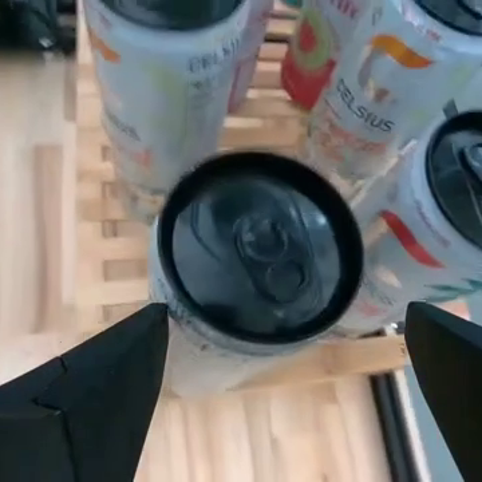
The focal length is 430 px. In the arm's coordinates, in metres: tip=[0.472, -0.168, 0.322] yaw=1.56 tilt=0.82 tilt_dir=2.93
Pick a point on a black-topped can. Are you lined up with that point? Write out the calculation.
Black-topped can: at (257, 255)
Spot straight below the gripper: (291, 316)
Offset right in the image ≈ -0.010 m
Offset up in the image ≈ 0.013 m
Image right, in the arm's axes = (cos(yaw), sin(yaw)) = (cos(1.56), sin(1.56)) = (0.011, 1.000)
Image up, in the arm's axes = (-sin(yaw), cos(yaw)) = (-1.000, 0.011)
Move = offset right · image right + offset up · image up = -0.010 · (0.011, 1.000) + 0.013 · (-1.000, 0.011) = (-0.013, -0.010) m
Target = tip + move = (0.472, -0.168) + (-0.013, -0.010) = (0.459, -0.178) m
Distance to move = √((-0.013)² + (-0.010)²) = 0.016 m
Lined up (within 0.02 m)? 0.016 < 0.02, so yes
